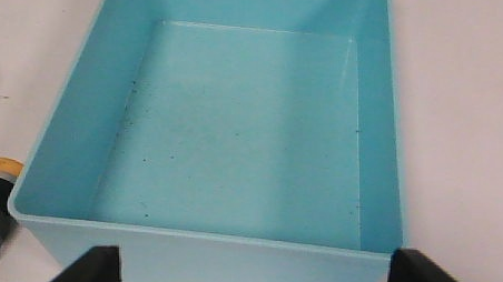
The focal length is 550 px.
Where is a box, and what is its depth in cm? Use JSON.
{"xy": [217, 142], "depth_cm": 48.4}
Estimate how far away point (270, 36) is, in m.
0.575
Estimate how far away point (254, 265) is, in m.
0.342
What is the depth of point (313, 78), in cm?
54.2
